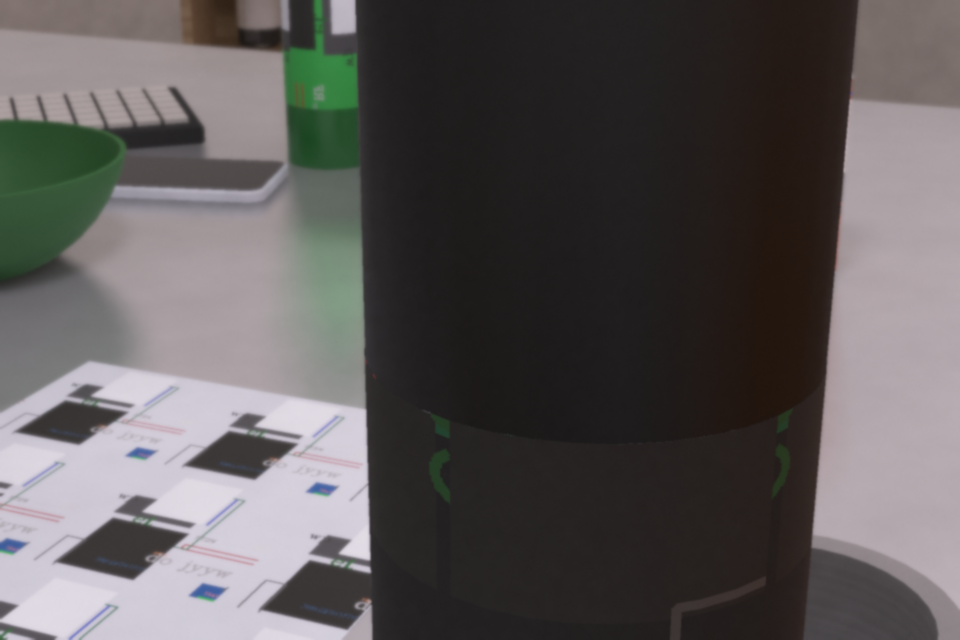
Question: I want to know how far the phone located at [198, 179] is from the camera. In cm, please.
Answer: 94.9 cm.

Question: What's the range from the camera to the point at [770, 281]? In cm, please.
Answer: 25.4 cm.

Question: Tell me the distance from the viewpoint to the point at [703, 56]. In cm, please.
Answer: 23.4 cm.

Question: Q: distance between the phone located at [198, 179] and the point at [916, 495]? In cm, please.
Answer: 52.6 cm.

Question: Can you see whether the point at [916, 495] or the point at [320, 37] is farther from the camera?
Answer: The point at [320, 37].

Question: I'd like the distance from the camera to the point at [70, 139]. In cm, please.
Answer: 87.3 cm.

